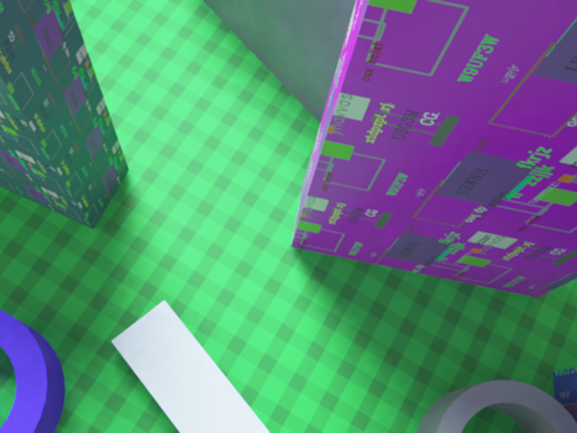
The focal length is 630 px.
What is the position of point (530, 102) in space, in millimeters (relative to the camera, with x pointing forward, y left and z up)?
(260, -100, 47)

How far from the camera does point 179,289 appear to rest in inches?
18.59

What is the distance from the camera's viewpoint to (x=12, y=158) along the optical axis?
0.398m

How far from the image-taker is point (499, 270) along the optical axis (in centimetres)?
45.3

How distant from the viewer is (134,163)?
1.655ft

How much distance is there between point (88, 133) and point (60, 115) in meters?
0.046

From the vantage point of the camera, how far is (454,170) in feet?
1.070

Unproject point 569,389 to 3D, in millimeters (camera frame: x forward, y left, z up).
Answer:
(450, -200, -123)

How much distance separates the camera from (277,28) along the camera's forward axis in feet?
1.601

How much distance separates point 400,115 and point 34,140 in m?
0.201

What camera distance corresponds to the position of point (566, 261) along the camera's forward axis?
0.413m

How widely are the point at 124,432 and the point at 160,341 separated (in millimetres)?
69

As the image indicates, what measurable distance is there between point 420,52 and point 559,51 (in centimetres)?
5.0

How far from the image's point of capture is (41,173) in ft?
1.314

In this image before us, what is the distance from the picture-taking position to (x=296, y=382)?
1.497 ft

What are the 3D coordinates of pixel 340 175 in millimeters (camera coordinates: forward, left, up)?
(357, -30, 23)

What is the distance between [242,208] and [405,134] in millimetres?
220

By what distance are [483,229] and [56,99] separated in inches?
10.37
